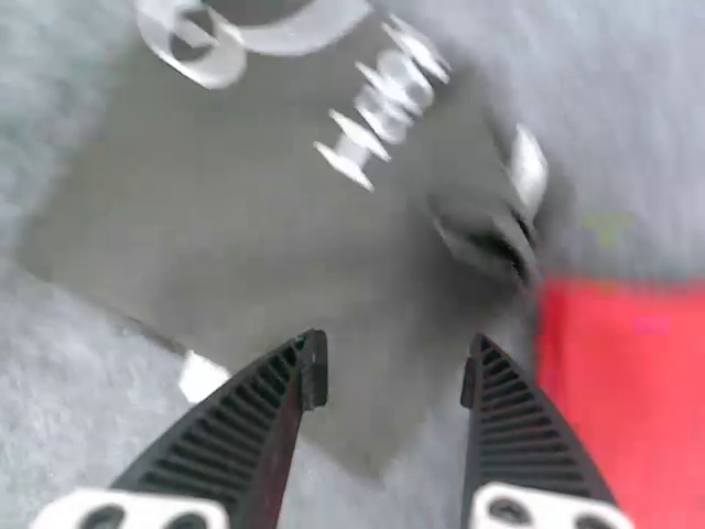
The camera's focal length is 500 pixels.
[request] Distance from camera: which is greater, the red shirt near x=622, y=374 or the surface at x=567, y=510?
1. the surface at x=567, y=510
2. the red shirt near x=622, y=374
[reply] 2
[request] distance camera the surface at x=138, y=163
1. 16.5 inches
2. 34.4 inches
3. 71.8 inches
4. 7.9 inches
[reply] 4
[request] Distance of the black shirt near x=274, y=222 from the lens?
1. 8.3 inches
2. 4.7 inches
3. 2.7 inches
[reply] 1
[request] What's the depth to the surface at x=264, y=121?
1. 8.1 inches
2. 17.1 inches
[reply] 1
